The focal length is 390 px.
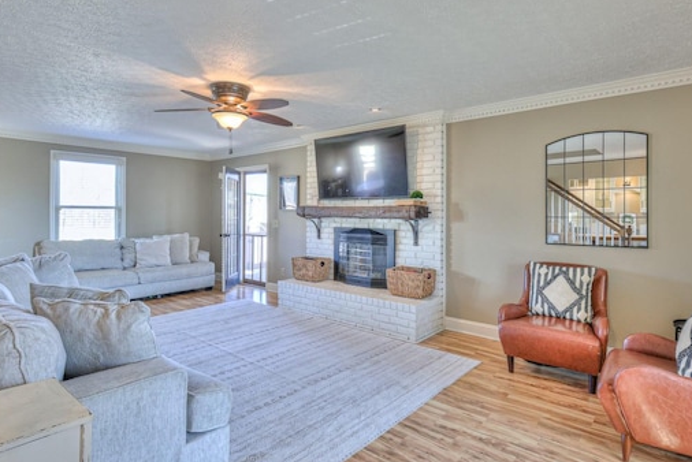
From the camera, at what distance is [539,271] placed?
363 cm

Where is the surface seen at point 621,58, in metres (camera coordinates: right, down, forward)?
(2.03, -1.28, 2.89)

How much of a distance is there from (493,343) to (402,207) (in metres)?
1.72

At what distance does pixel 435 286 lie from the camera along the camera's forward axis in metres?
4.59

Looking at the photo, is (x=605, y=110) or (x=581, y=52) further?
(x=605, y=110)

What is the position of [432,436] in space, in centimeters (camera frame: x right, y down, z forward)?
(53, 125, 245)

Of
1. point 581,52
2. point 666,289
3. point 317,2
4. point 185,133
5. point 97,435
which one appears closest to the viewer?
point 97,435

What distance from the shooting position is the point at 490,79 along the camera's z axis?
133 inches

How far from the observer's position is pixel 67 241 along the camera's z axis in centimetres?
567

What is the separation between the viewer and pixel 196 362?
11.6ft

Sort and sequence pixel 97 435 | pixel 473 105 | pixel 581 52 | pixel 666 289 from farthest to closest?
pixel 473 105 → pixel 666 289 → pixel 581 52 → pixel 97 435

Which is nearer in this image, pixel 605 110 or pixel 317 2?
pixel 317 2

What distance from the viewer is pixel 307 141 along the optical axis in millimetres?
5879

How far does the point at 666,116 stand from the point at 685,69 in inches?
14.8

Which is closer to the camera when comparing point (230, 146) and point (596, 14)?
point (596, 14)

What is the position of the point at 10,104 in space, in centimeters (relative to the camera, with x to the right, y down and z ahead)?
(-361, -136, 413)

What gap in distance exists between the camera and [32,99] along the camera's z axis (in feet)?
12.9

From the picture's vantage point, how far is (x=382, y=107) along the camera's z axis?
13.9 ft

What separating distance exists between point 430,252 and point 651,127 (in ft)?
7.74

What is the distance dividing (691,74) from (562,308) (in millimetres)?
2126

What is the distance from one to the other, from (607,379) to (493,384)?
3.34 feet

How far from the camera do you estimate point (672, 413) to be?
2065mm

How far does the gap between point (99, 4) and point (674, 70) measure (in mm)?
4124
